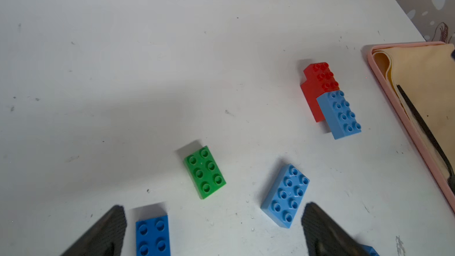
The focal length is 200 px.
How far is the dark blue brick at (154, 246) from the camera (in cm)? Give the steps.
True size ≈ 3.1 cm
Opposite edges: (136, 248), (169, 246)
Apparent size = √((169 - 136)² + (248 - 246)²) = 33 px
Depth = focal length · true size / apparent size = 200 · 3.1 / 33 = 18.8 cm
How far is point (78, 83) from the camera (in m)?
0.26
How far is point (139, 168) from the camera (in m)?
0.23
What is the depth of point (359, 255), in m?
0.06
